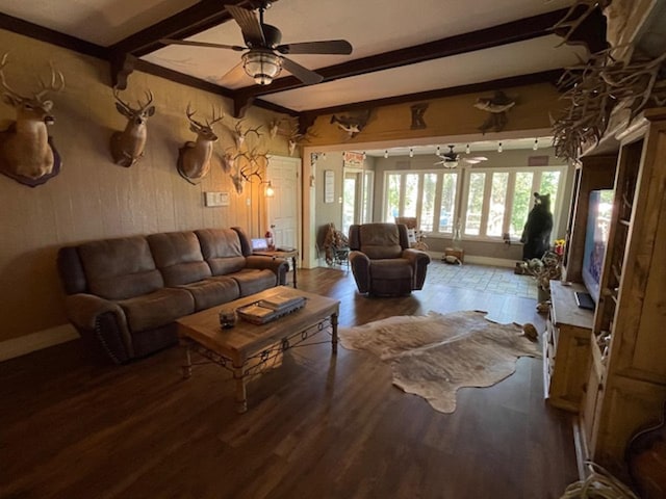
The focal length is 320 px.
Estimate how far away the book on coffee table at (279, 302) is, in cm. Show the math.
Endpoints: (258, 303), (305, 303)
Real span ≈ 38.4 cm
Span in the image = 305 - 258 = 47 px
Depth = focal length * real span / span in the image = 320 * 38.4 / 47 = 261.4 cm
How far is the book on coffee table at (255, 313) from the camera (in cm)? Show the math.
Endpoints: (239, 308), (273, 320)
Real span ≈ 27.7 cm
Span in the image = sqrt((273 - 239)^2 + (320 - 308)^2) = 36 px
Depth = focal length * real span / span in the image = 320 * 27.7 / 36 = 246.2 cm
